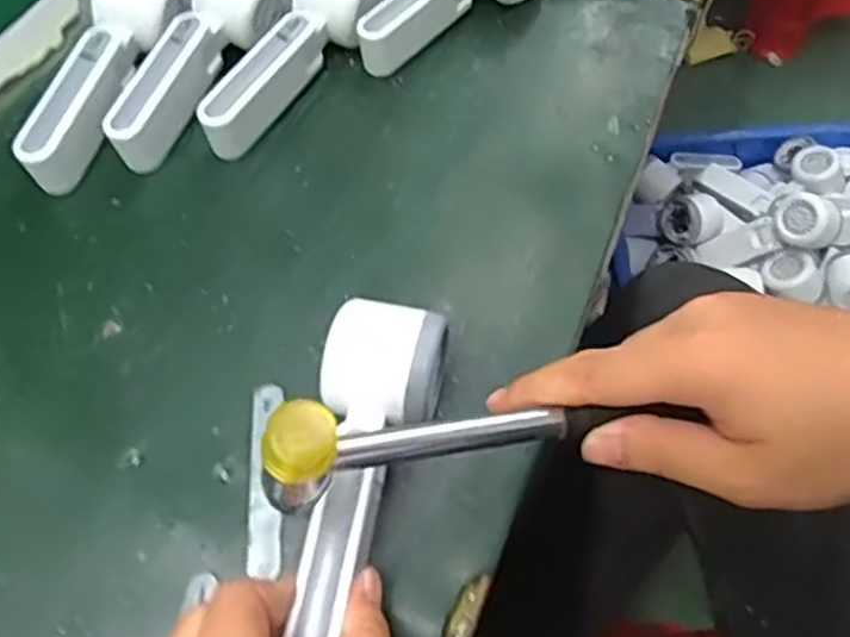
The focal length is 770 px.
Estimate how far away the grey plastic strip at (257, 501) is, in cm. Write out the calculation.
Edges: (268, 384), (262, 579)
Actual size ≈ 9.8 cm
Size in the image = √((268 - 262)² + (579 - 384)²) = 195 px
Depth = focal length · actual size / size in the image = 770 · 9.8 / 195 = 38.7 cm
